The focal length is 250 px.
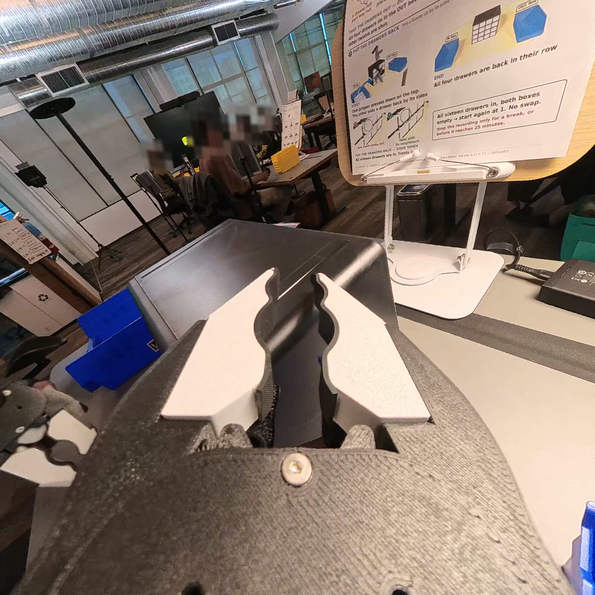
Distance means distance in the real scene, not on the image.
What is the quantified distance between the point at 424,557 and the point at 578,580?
0.609 feet

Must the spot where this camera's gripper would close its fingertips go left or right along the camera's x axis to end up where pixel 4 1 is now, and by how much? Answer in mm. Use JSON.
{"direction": "left", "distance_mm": 3181}

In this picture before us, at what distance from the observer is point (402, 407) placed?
6.7 cm

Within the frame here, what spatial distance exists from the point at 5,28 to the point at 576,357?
5.365 metres

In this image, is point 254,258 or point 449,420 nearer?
point 449,420

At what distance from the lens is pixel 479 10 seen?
259mm

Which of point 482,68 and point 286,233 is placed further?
point 482,68

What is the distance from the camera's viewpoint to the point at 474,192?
2.205 m

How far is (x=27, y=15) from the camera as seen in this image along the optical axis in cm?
284.1

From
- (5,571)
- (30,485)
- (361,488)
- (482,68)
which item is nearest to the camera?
(361,488)

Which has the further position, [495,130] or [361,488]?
[495,130]

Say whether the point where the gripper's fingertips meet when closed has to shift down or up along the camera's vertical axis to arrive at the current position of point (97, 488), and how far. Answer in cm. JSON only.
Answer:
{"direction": "down", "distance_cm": 5.3}

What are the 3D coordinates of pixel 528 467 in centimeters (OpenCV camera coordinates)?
(20.4, 15.0, 22.1)

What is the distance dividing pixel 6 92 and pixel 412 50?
747.2 cm

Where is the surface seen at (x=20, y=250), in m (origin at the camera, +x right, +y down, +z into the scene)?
(-2.127, -0.361, 1.918)

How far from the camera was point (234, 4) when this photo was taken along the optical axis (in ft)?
15.247

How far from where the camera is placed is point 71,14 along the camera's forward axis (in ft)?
10.101

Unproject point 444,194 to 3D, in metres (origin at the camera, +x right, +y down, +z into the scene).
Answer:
(1.048, -0.732, 1.780)

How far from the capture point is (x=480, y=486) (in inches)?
2.06

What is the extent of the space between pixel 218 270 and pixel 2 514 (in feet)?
7.728

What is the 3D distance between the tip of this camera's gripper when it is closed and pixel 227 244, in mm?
157

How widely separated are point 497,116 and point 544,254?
1.658m

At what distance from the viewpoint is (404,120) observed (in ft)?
1.177

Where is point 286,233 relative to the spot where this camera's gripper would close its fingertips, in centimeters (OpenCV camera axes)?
(-1.0, -4.9, 9.6)

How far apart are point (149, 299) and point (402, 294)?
366 millimetres

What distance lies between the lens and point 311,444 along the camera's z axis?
0.198 meters

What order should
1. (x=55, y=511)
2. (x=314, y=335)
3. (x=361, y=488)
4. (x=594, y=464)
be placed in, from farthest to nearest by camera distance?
(x=55, y=511) → (x=594, y=464) → (x=314, y=335) → (x=361, y=488)
